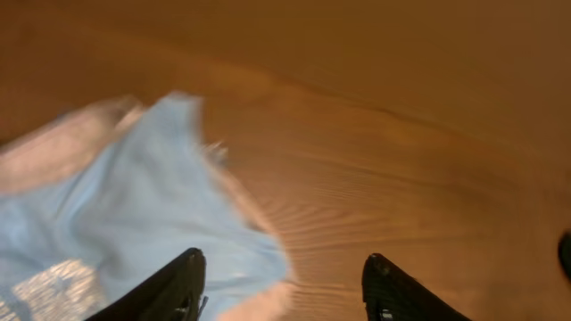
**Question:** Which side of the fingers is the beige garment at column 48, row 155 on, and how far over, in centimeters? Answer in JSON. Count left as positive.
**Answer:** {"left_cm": 21.5}

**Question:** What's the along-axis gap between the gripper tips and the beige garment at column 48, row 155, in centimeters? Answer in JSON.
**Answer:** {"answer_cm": 16.5}

